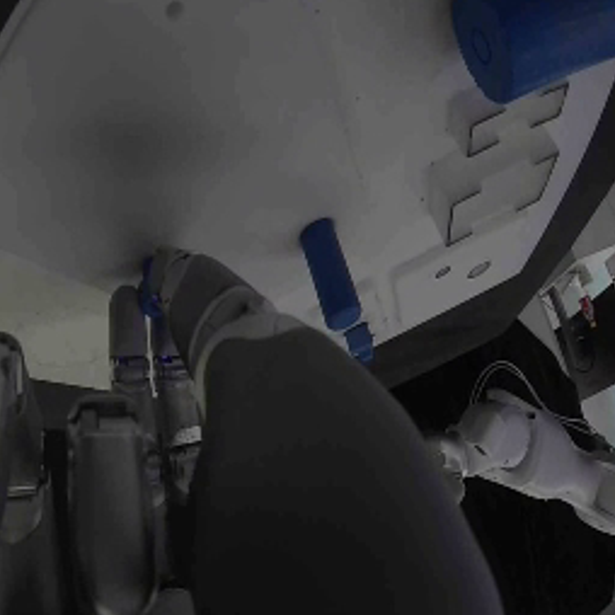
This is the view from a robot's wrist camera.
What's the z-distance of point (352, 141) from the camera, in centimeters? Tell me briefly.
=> The distance between the lens and point (352, 141) is 12.7 cm.
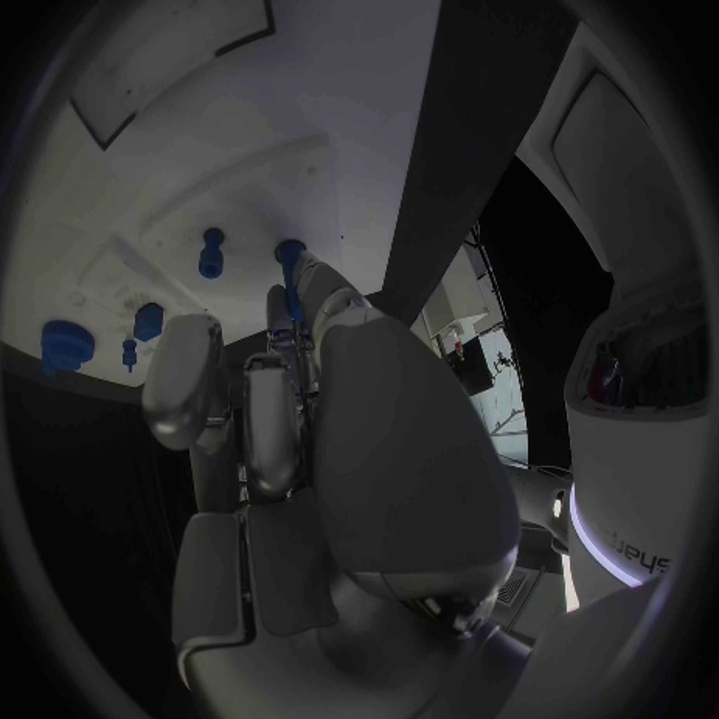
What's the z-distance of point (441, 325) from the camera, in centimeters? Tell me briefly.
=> The distance between the lens and point (441, 325) is 147.4 cm.
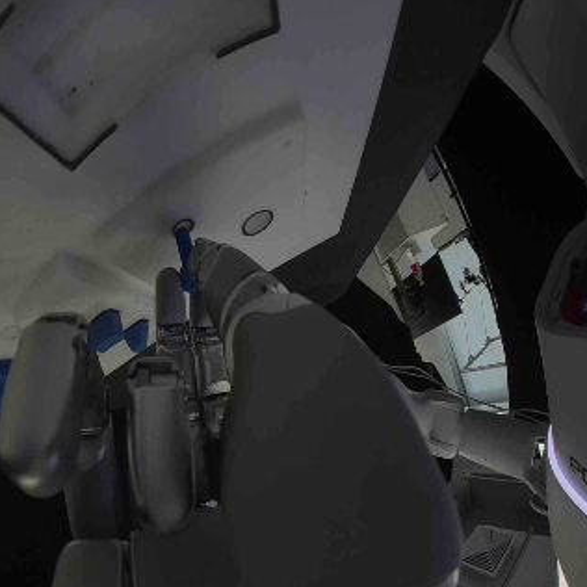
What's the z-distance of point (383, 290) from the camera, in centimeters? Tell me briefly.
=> The distance between the lens and point (383, 290) is 156.1 cm.
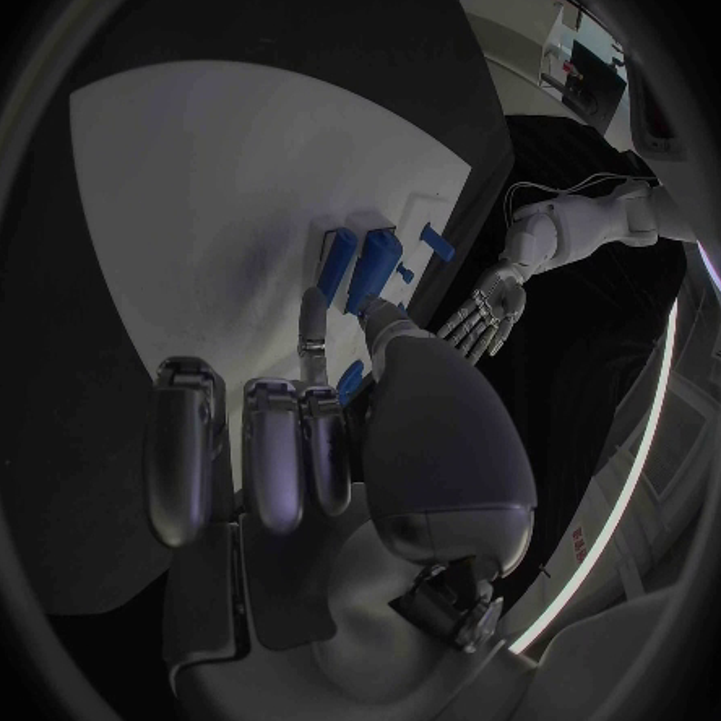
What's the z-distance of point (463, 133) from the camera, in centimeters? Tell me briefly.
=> The distance between the lens and point (463, 133) is 18.8 cm.
